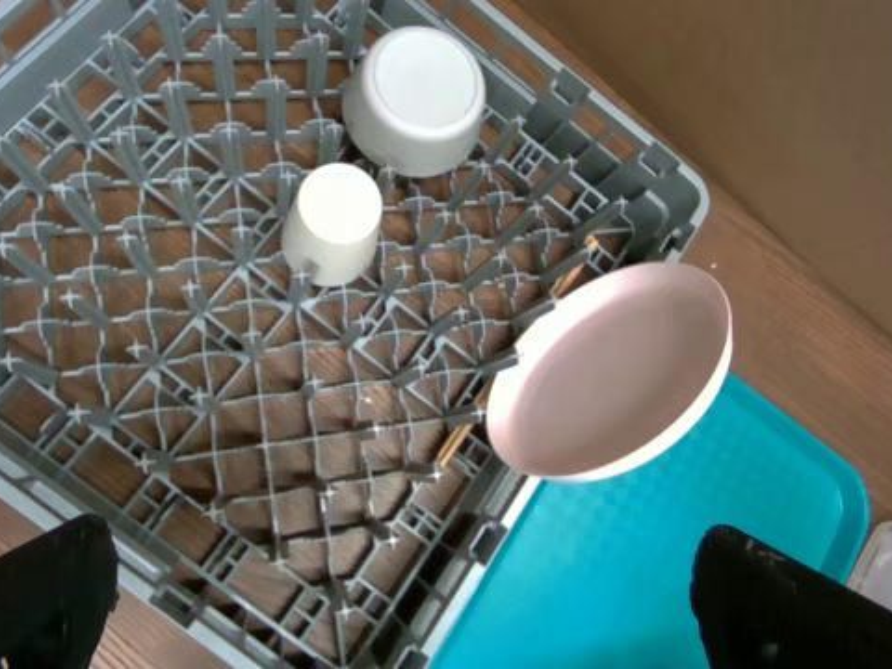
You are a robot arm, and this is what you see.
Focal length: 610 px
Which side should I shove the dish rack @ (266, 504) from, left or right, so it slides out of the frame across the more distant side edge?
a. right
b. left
b
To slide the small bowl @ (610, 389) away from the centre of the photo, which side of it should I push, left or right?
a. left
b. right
a
